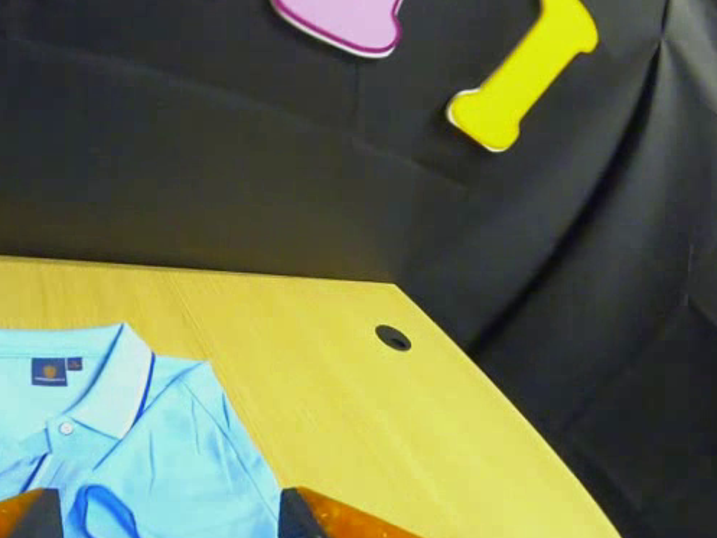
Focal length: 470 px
The camera sees the light blue polo shirt at column 136, row 456 at a depth of 9.5 inches.
The range from the camera to the point at column 423, row 277 is 27.5 inches.
A string stretched from the light blue polo shirt at column 136, row 456 to the point at column 563, row 293 would measure 30.9 inches.
The distance from the camera to the point at column 563, row 293 is 32.1 inches.
Taking depth into account, the point at column 192, row 186 and the point at column 423, row 277 are 16.4 inches apart.
From the viewpoint of this photo, the point at column 28, row 159 is 10.5 inches away.
From the look of it, the point at column 452, row 371 is 22.0 inches from the camera.
